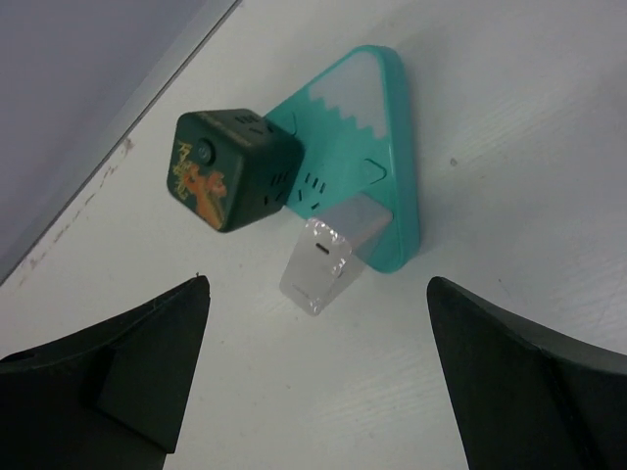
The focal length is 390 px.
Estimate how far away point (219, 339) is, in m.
0.358
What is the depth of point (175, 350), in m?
0.115
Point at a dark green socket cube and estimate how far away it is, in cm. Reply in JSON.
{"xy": [236, 162], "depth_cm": 20.4}
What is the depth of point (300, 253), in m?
0.207
